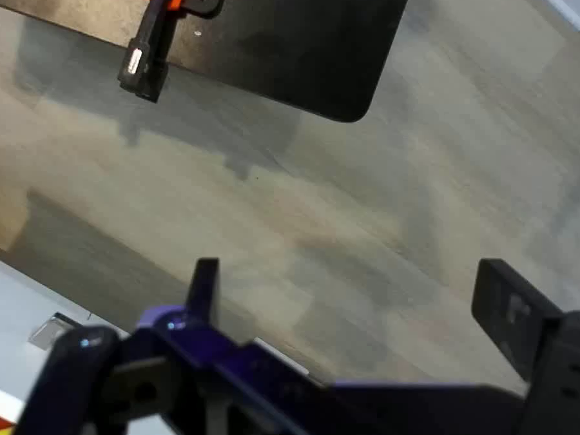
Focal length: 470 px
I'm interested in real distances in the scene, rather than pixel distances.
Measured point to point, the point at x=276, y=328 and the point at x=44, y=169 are 69 centimeters apart.
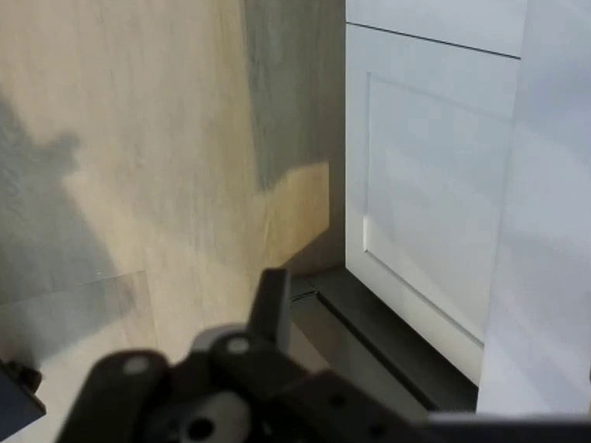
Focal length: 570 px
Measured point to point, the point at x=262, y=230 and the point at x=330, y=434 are 86 centimeters apart.
